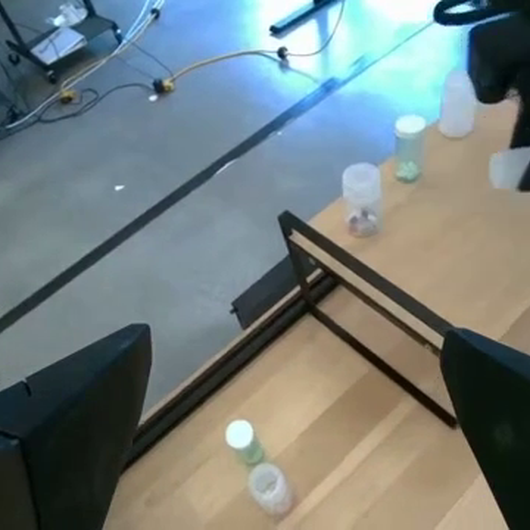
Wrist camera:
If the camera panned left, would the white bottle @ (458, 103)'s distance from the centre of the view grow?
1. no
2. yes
2

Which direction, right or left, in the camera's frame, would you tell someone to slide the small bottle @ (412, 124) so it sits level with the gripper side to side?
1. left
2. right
1

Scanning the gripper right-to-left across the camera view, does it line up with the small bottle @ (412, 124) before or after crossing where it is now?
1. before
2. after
1

